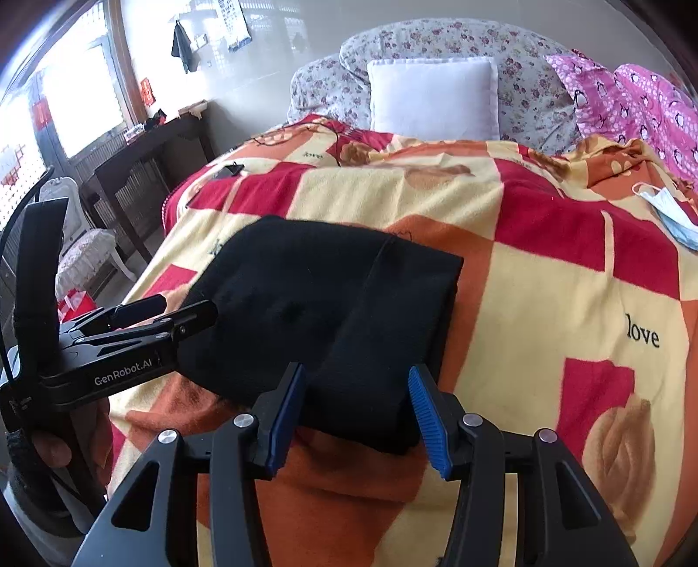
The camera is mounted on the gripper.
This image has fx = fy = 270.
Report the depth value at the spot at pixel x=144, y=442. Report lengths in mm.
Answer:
The depth is 158 mm.
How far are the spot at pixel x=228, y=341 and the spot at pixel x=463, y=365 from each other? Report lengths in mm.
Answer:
Approximately 160 mm.
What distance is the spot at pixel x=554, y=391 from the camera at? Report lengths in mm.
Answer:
Somewhere near 139 mm.
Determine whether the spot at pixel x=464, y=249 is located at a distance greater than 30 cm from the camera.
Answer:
No.
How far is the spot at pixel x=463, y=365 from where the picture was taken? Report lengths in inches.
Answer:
Estimated at 7 in.
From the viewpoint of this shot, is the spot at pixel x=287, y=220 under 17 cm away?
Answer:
No.
